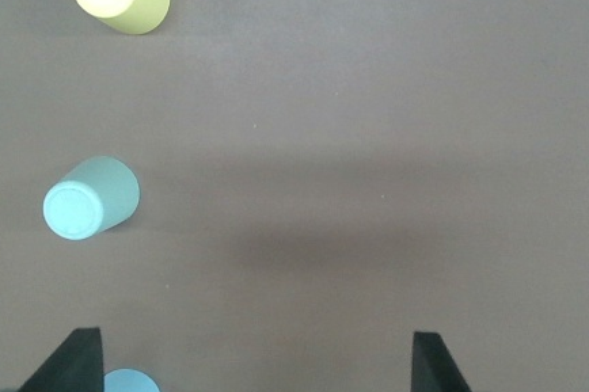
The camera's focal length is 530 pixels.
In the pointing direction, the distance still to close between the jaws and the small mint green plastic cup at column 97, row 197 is 32 centimeters.
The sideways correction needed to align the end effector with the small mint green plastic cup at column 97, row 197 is 17 centimeters to the left.
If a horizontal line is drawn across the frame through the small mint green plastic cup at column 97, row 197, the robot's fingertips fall below it.
